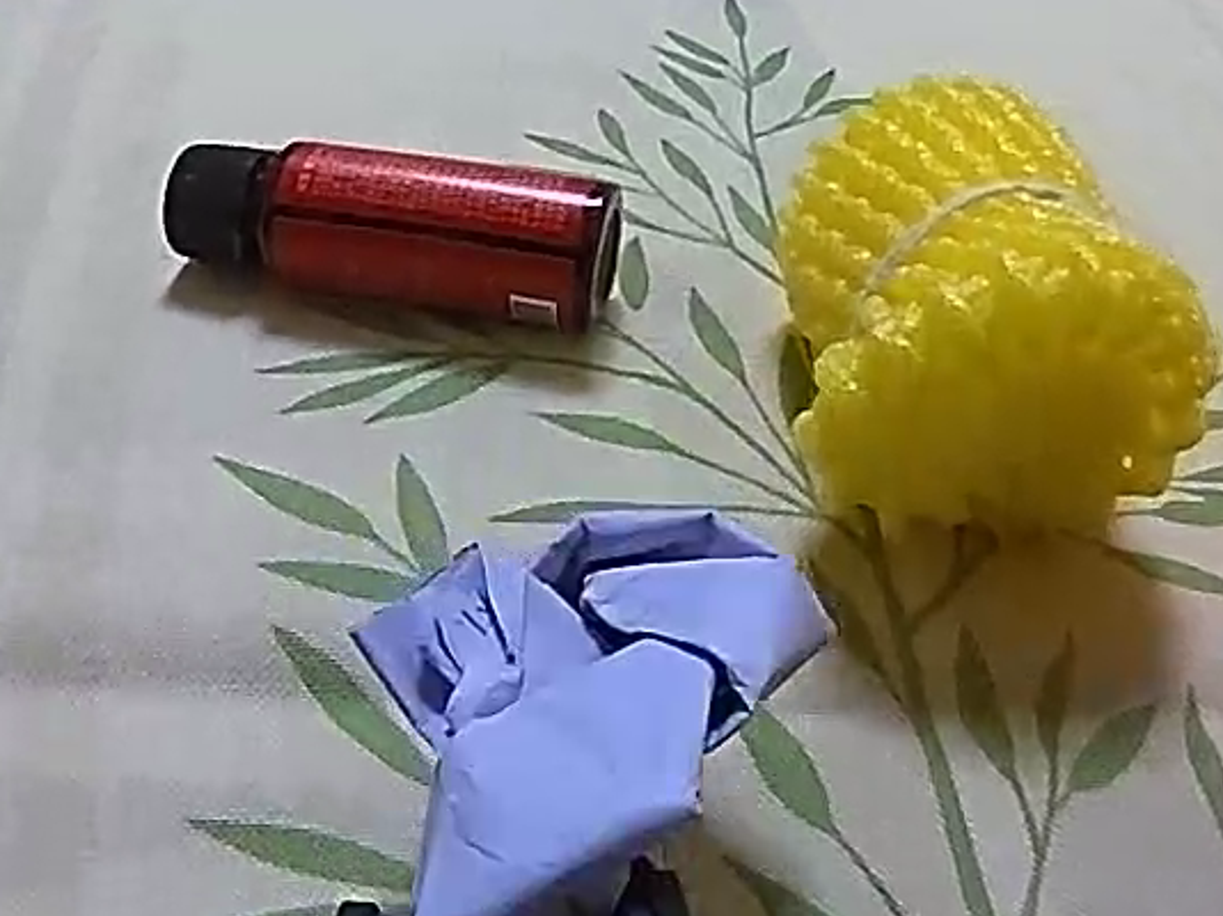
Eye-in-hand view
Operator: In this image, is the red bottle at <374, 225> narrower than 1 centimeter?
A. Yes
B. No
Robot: B.
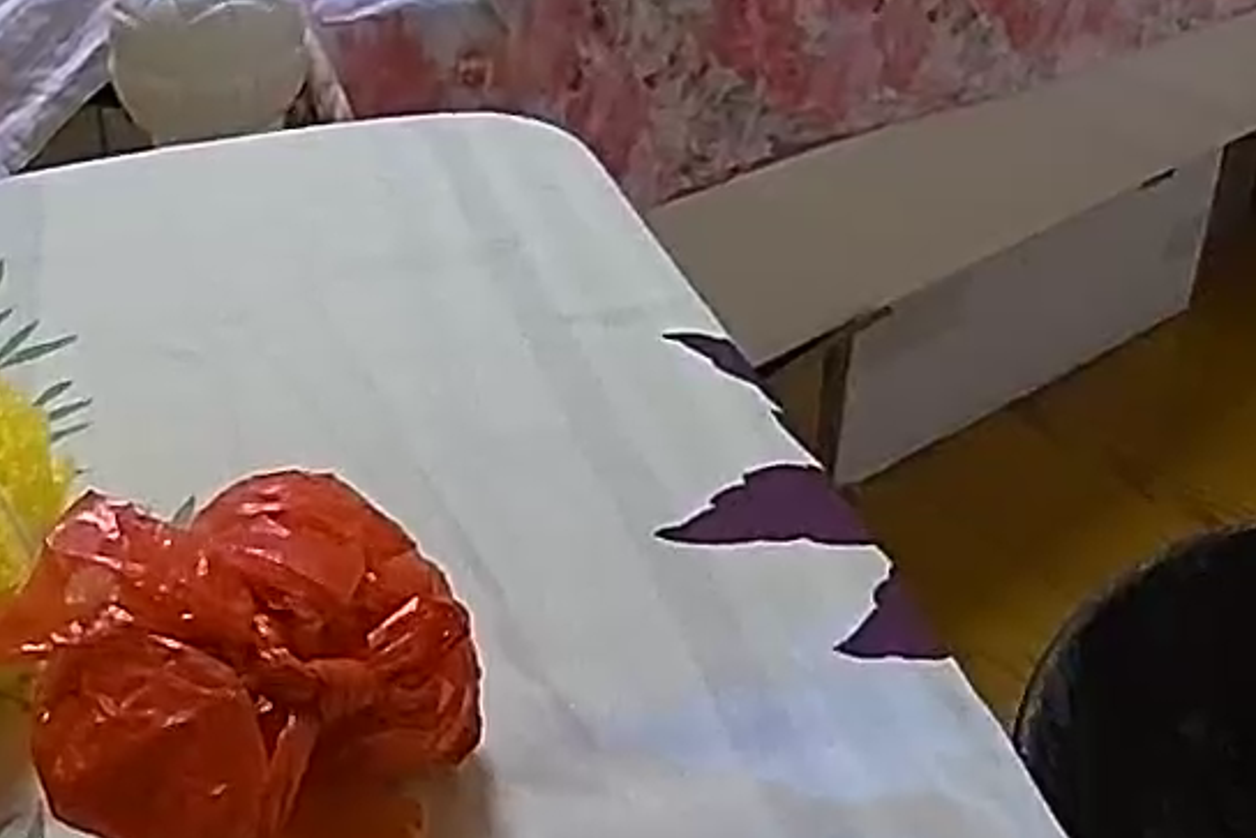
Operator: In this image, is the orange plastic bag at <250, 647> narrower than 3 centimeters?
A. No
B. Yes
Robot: A.
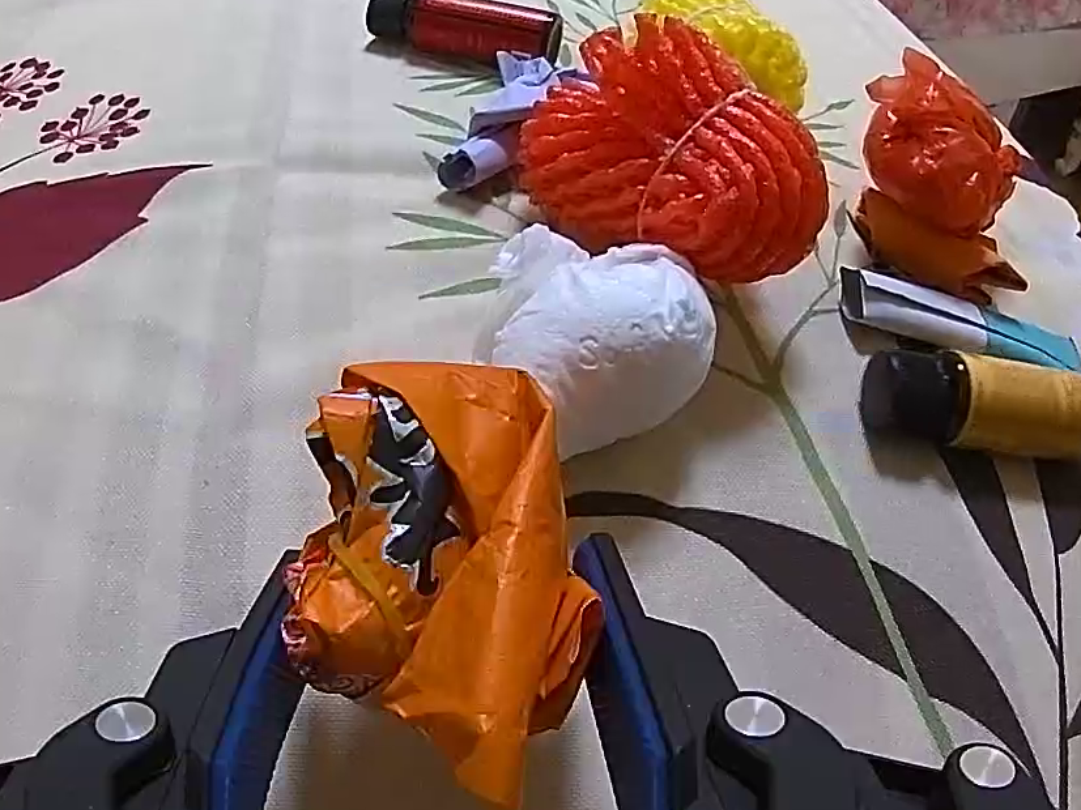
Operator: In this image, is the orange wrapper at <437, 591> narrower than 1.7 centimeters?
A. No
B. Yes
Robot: A.
